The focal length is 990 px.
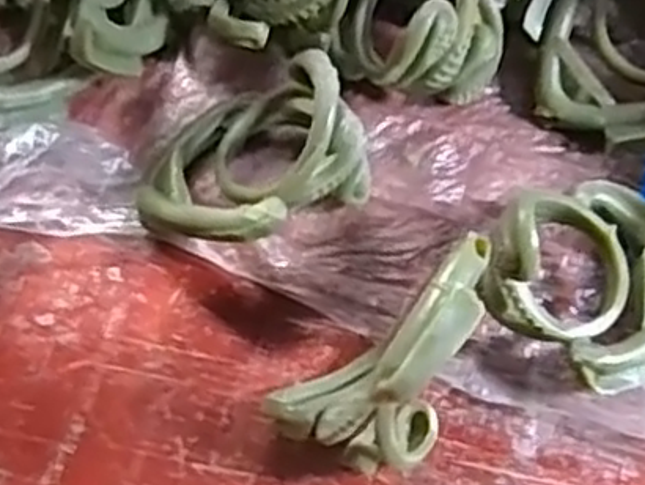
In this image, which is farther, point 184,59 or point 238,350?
point 184,59

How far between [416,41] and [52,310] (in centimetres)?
7.3

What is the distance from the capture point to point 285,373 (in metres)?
0.161

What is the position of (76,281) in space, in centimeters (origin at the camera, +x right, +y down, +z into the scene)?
(-4.1, 0.7, 16.5)

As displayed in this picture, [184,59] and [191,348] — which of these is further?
[184,59]

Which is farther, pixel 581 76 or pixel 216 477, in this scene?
pixel 581 76

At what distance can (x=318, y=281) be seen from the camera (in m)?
0.168

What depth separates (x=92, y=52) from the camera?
161mm

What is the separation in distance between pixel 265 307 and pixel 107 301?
0.086ft

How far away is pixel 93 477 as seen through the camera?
0.503 feet

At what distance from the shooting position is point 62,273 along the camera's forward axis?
166mm

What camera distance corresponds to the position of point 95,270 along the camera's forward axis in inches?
6.55

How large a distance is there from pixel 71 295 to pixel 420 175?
6.4cm

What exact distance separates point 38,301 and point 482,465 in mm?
78

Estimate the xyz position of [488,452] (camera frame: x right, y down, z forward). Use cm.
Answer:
(2.7, 3.4, 15.8)

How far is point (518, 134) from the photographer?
0.179 metres

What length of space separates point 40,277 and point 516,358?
8.1 cm

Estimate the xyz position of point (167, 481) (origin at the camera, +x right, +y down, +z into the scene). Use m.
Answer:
(-0.024, 0.038, 0.154)

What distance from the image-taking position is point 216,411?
0.520 ft

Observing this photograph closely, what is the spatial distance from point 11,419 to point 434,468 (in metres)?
0.068

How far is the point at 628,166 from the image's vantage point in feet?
0.582
